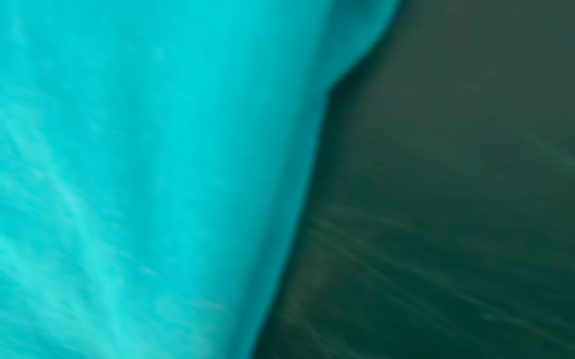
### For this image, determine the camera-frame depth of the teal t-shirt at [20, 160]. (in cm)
6.9 centimetres

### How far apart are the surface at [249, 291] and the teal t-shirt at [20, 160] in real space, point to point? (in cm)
5.5 centimetres

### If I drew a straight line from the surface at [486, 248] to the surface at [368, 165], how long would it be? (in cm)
2.4 centimetres

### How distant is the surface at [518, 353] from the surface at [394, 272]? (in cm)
2.3 centimetres

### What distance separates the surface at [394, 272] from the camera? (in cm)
8.1 centimetres

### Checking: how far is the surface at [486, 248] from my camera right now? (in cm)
7.7 centimetres

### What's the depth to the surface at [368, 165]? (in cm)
8.1 centimetres

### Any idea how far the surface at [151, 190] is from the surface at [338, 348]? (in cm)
5.1 centimetres

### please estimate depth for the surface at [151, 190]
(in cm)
6.8 centimetres

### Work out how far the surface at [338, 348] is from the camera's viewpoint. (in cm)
8.3 centimetres

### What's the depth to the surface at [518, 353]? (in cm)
7.7 centimetres

